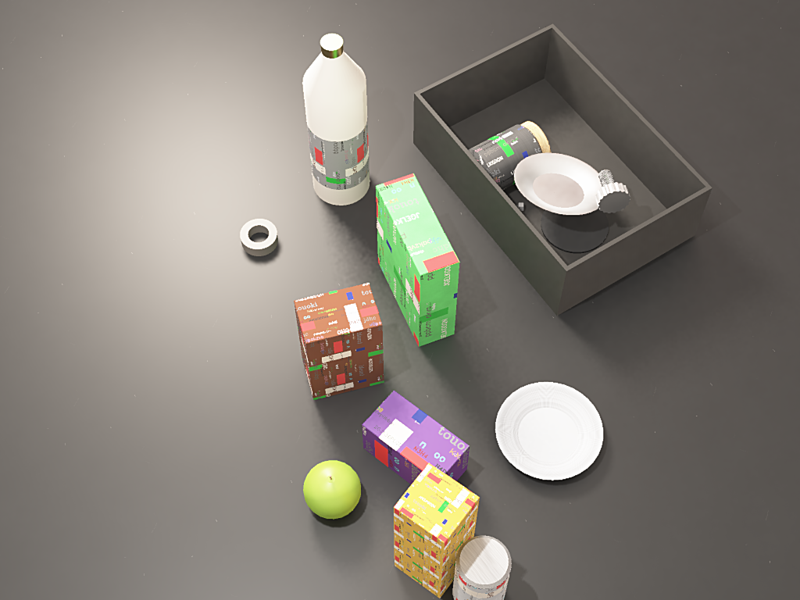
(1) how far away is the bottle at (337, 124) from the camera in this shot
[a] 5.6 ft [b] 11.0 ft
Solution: a
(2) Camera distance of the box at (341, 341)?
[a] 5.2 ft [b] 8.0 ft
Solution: a
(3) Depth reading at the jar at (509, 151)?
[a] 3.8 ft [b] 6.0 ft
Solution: b
